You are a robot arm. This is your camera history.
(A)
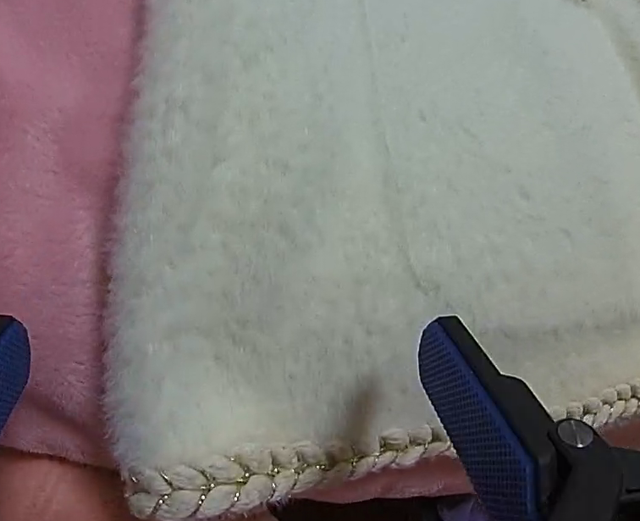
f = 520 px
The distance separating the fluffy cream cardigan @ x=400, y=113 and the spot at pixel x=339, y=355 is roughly 8 centimetres.
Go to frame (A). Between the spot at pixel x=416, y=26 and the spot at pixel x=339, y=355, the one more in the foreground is the spot at pixel x=339, y=355.
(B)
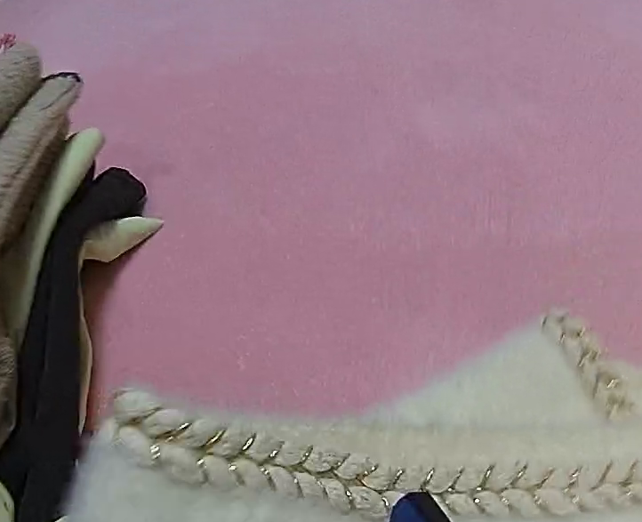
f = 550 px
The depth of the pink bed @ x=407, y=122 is 32 centimetres.
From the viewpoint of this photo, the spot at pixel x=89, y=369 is 20 centimetres away.
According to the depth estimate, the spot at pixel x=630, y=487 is 15 centimetres from the camera.
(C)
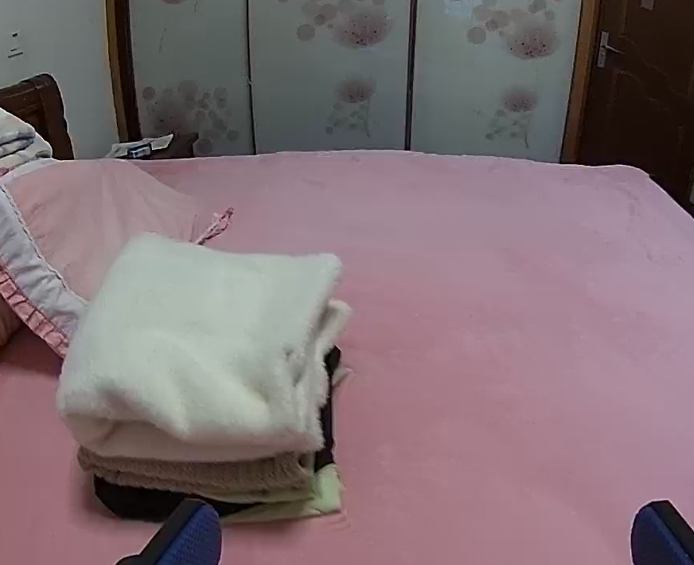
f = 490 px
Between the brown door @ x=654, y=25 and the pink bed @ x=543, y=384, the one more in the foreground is the pink bed.
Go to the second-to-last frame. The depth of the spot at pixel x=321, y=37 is 45 centimetres.
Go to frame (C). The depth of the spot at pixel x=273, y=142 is 229 centimetres.
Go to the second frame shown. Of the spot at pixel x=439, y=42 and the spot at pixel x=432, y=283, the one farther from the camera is the spot at pixel x=439, y=42.
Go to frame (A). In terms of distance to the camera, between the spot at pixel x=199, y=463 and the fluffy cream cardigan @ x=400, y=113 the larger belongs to the fluffy cream cardigan @ x=400, y=113.
